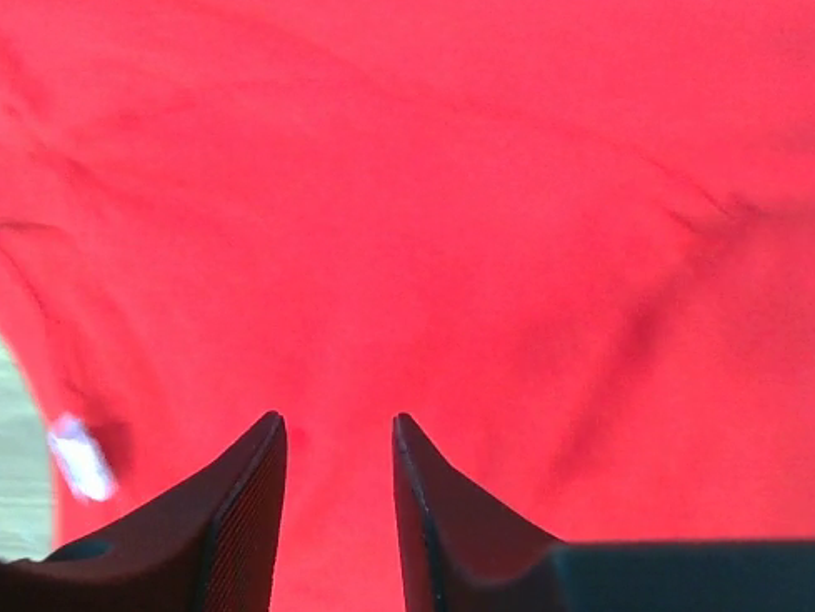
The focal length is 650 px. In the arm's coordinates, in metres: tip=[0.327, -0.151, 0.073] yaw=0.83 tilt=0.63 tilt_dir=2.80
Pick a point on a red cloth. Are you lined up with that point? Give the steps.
Red cloth: pixel (545, 197)
Going straight down, the gripper lands at: (391, 356)
Gap right in the image ≈ 0.043 m
Gap up in the image ≈ 0.048 m
Image right, in the arm's axes = (cos(yaw), sin(yaw)) = (cos(0.83), sin(0.83)) = (0.675, 0.738)
Image up, in the arm's axes = (-sin(yaw), cos(yaw)) = (-0.738, 0.675)
Move = gap right × image right + gap up × image up = 0.043 × (0.675, 0.738) + 0.048 × (-0.738, 0.675) = (-0.006, 0.064) m
Target = tip + move = (0.327, -0.151) + (-0.006, 0.064) = (0.321, -0.087) m
Length of the move = √((-0.006)² + 0.064²) = 0.064 m
Lined up (within 0.02 m)? 0.064 ≥ 0.02, so no
